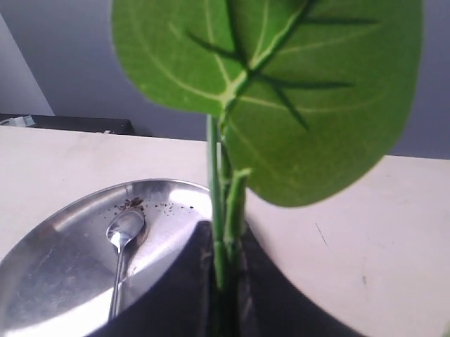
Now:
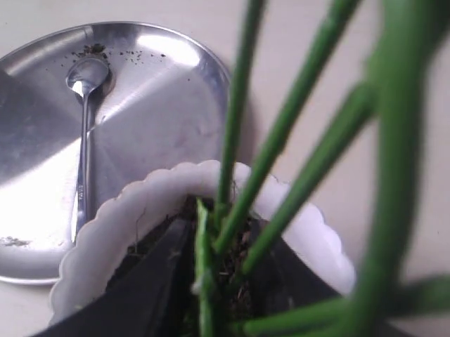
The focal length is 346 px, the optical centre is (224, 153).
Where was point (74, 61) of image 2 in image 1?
[115, 213]
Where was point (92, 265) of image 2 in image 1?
out of view
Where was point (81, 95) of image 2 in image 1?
[118, 247]
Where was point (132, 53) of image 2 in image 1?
[165, 205]
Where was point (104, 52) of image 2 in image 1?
[141, 204]
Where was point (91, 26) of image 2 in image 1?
[132, 183]
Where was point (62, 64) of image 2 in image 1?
[105, 216]
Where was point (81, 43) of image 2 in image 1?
[123, 197]
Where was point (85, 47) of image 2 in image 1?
[126, 200]
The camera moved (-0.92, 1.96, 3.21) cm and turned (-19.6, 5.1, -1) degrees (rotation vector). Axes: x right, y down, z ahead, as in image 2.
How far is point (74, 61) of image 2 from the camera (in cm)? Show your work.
In image 1: (115, 213)
Lens distortion: small
Corrected for the turn = (115, 213) rotated by (19.6, -5.1, 1) degrees = (80, 91)
Shift in y = 91 - 61 = 30 px
Pixels from centre = 91 - 153 = -62 px
Depth = (focal length * move down - pixels from centre * move ahead) / shift = (346 * 1.96 - (-62) * 3.21) / 30 = (678.16 - (-199.02)) / 30 = 877.18 / 30 = 29.2 cm
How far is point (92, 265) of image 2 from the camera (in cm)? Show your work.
In image 1: out of view, so can't triangulate
Estimated depth: about 14.3 cm
